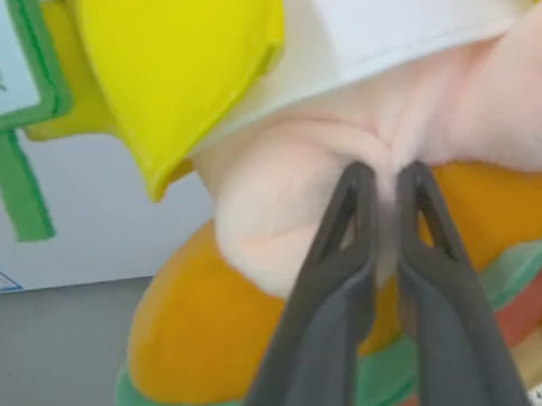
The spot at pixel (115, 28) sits 10.5 centimeters from the camera.
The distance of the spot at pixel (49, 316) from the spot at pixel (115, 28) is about 48.7 centimeters.
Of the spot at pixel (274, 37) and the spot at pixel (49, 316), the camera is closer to the spot at pixel (274, 37).
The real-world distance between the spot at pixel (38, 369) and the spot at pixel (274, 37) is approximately 50.2 centimeters.
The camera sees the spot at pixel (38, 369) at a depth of 52.4 centimeters.
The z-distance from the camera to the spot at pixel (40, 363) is 52.6 centimeters.
